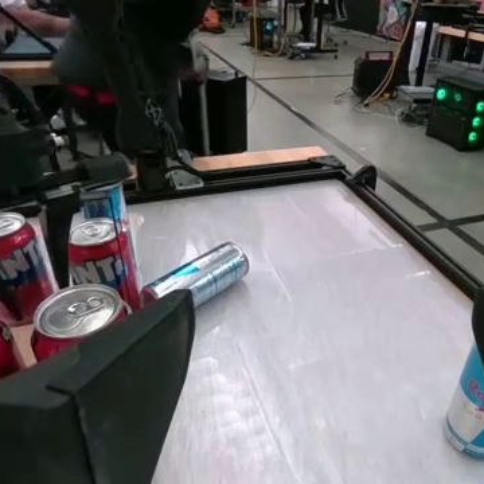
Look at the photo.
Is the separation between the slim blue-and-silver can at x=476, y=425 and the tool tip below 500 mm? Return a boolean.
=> true
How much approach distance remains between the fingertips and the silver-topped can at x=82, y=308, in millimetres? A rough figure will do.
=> 160 mm
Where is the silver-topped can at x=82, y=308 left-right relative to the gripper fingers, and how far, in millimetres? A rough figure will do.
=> left by 152 mm
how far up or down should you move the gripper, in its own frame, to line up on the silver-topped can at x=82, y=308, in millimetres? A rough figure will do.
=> down by 89 mm
